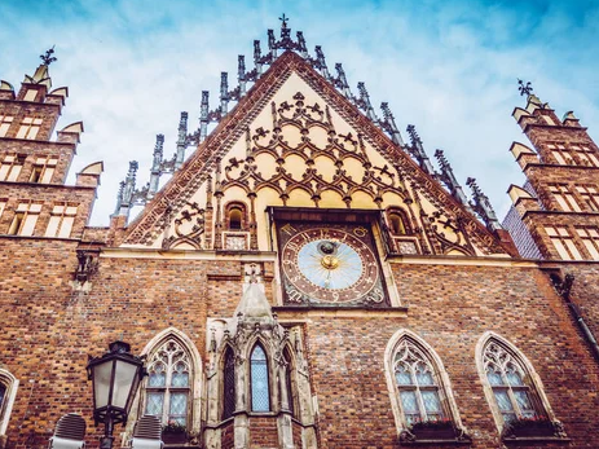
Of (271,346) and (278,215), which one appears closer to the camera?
(271,346)

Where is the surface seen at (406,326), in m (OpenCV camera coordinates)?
(2.14, 2.04, 10.61)

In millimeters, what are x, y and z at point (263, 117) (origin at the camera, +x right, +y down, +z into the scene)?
(-1036, -3051, 14869)

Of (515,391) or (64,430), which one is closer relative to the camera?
(64,430)

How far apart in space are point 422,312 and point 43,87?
1176 centimetres

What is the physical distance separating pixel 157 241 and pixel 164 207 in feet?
3.20

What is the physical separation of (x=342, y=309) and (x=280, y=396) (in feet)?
9.00

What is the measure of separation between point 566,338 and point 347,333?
4637 millimetres

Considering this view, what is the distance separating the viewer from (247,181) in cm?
1290

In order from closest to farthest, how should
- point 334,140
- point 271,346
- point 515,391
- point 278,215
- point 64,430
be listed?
point 64,430 < point 271,346 < point 515,391 < point 278,215 < point 334,140

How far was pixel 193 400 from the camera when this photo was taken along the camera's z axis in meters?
8.88

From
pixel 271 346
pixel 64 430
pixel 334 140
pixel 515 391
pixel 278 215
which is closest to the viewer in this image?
pixel 64 430

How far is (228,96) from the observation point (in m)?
15.6

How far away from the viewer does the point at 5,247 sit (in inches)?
404

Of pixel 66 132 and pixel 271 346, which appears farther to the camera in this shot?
pixel 66 132

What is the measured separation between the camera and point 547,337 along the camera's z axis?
435 inches

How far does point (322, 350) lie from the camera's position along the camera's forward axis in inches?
391

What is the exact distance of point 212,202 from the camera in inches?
483

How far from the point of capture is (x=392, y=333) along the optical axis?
10.4 m

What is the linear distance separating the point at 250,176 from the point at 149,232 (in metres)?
2.98

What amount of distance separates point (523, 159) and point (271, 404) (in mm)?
10948

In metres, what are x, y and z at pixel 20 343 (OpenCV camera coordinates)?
(-4.92, 2.10, 9.01)

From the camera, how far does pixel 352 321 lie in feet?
34.4
